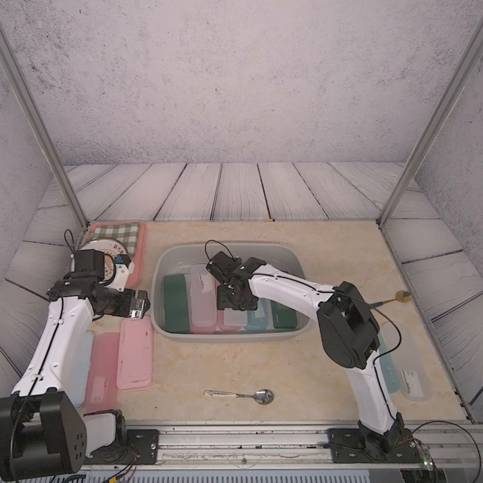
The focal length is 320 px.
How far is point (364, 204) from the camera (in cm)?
122.7
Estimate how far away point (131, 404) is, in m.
0.815
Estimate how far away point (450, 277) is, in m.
0.920
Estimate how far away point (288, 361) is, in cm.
88.1
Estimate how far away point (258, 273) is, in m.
0.678
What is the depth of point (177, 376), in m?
0.855
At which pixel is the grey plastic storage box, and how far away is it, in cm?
(180, 301), 96.5 cm
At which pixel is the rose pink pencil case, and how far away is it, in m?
(102, 387), 0.824 m
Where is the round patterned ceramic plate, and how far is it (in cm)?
(110, 248), 112.1 cm
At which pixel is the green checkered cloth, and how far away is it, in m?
(126, 233), 1.185 m
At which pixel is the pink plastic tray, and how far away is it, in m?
(137, 260), 1.110 m
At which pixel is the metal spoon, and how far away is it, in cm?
(265, 396), 79.6 cm
